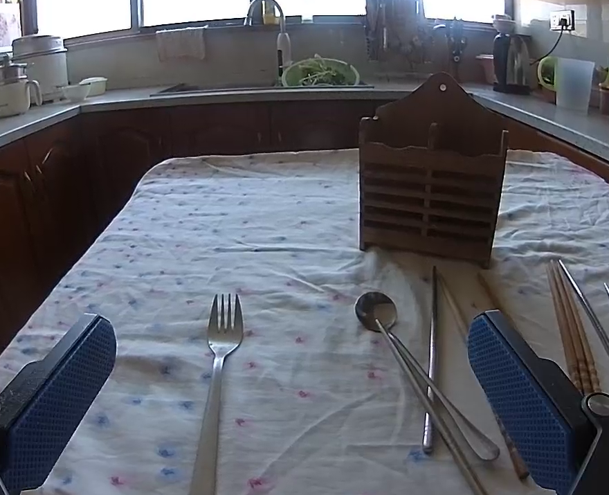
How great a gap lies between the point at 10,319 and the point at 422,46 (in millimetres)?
1806

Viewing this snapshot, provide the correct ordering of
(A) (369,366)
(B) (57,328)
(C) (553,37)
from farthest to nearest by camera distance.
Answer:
(C) (553,37) > (B) (57,328) > (A) (369,366)

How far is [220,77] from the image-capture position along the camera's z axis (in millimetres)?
1804

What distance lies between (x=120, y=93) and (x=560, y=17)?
195.3cm

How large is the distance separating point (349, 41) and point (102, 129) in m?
1.12

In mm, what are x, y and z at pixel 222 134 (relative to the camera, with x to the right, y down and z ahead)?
(-280, -382, 1405)

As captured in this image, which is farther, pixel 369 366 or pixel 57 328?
pixel 57 328

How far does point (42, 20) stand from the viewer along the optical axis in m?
1.80

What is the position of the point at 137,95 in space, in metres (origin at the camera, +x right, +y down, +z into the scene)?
(-0.639, -0.568, 1.466)

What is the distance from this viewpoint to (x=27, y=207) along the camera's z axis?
1076 millimetres

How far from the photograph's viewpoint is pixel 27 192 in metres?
1.07

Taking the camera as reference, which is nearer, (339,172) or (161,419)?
(161,419)

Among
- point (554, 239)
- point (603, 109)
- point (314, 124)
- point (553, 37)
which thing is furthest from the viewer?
point (553, 37)

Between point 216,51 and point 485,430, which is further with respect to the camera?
point 216,51

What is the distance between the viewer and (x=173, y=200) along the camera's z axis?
59.6cm

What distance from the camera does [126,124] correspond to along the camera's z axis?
4.510 ft

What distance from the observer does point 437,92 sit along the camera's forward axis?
41.5 centimetres

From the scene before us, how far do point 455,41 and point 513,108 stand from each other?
72.7 centimetres

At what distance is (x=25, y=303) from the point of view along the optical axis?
3.491 feet

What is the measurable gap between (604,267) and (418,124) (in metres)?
0.26

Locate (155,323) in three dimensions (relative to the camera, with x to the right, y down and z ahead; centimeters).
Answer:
(-12.2, 6.5, 33.5)

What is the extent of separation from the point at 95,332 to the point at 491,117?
423 mm

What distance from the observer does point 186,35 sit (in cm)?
171.6
